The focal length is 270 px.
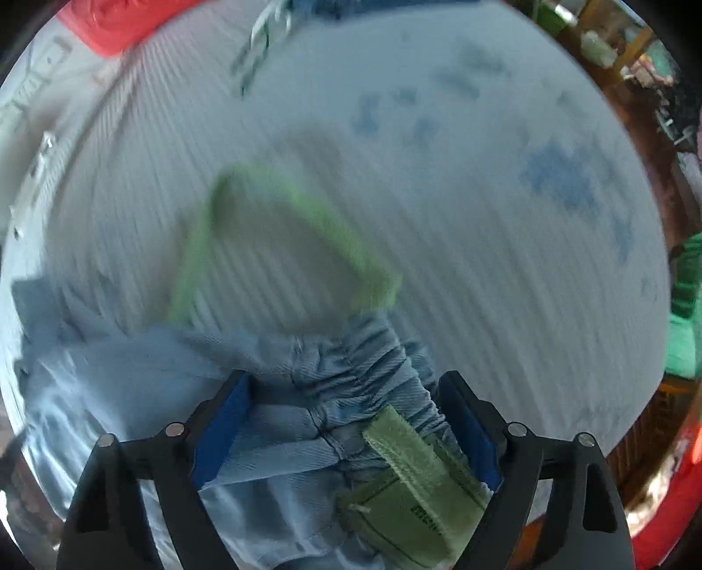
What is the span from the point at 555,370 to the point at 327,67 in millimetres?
260

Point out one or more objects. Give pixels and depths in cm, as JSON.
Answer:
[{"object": "gathered elastic waistband", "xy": [364, 364], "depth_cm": 10.8}]

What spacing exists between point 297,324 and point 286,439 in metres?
0.057

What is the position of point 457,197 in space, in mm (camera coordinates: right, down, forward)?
(59, -53, 129)

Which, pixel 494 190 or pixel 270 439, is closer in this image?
pixel 270 439

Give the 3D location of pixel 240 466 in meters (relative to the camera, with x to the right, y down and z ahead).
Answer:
(-0.045, 0.071, 0.090)

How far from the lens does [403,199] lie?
0.134 metres

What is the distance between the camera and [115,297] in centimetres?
15.3

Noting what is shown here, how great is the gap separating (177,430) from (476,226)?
0.157 metres

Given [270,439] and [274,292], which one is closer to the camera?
[270,439]

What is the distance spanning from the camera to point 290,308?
0.444ft

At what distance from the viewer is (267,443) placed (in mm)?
100

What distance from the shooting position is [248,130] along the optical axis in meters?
0.158

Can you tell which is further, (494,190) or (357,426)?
(494,190)

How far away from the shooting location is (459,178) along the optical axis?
130 mm

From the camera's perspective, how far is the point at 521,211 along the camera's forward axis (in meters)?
0.122

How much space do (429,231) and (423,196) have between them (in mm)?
20

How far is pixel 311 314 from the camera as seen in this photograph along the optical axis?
0.133 metres
